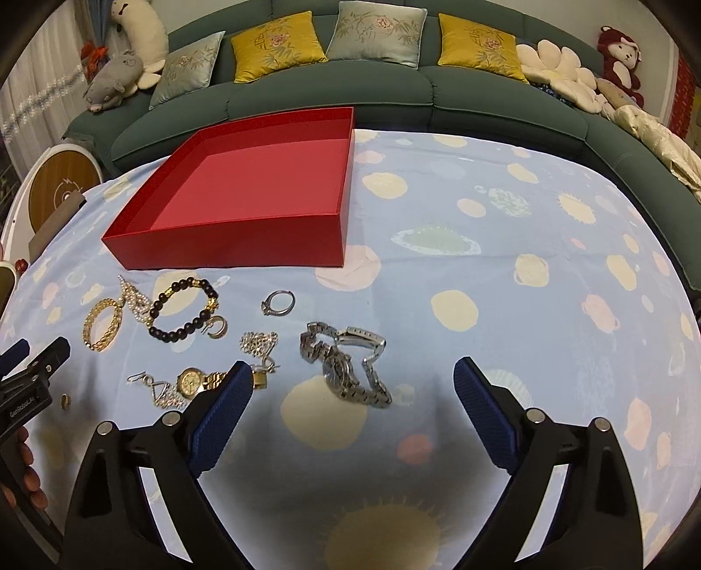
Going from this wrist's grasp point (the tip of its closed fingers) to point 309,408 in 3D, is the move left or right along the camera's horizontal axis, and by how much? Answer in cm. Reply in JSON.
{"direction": "left", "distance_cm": 2.5}

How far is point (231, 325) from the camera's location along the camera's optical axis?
0.175 m

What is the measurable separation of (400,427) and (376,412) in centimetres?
1.6

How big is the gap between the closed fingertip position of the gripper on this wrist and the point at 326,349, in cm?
3.7

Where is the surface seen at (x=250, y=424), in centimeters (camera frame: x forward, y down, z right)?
(13.4, 8.1, -5.8)

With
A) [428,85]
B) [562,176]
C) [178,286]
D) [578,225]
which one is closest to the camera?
[178,286]

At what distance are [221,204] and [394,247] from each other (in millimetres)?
192

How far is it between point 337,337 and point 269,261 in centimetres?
8.0

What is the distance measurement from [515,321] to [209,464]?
193mm

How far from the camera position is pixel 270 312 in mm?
180

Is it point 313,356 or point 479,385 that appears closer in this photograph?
point 479,385

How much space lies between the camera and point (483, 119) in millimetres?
694

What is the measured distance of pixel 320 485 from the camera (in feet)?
0.372

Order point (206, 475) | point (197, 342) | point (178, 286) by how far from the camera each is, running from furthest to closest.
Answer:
point (178, 286), point (197, 342), point (206, 475)

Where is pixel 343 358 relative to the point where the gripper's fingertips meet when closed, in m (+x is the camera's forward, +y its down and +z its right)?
(0.027, 0.008, -0.006)

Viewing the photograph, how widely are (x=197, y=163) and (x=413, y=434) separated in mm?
423

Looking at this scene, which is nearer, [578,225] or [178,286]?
[178,286]

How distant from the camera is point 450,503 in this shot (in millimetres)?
101

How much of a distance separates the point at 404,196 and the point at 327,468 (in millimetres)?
234

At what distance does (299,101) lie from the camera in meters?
0.713

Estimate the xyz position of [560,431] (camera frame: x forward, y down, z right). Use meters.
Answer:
(0.053, 0.044, 0.063)

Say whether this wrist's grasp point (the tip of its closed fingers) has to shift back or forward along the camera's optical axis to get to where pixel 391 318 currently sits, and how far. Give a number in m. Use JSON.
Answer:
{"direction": "forward", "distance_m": 0.044}

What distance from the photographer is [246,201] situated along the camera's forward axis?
0.861 ft

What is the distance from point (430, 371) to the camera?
5.89 inches

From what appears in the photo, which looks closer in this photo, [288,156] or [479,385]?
[479,385]

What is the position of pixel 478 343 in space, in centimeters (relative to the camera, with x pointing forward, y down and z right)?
(15.7, 3.8, 8.2)

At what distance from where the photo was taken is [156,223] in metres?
0.254
